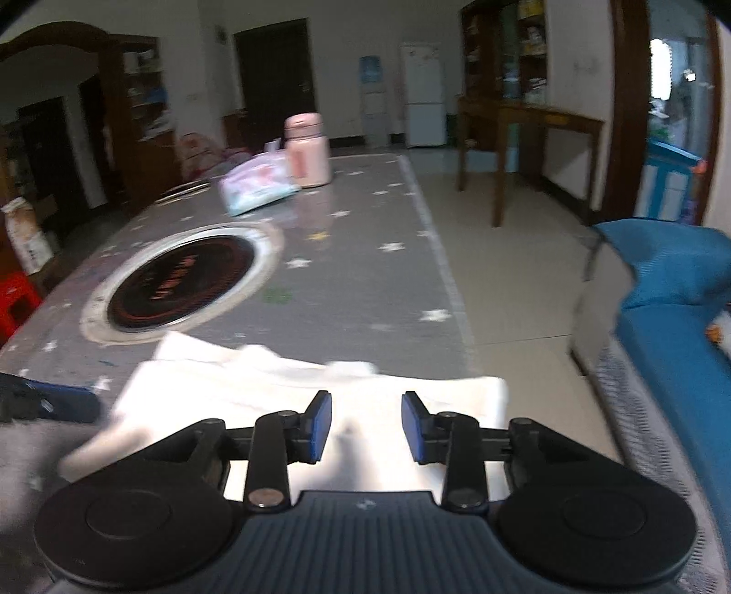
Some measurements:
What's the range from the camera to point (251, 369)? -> 0.235 m
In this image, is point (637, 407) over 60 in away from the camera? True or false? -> False
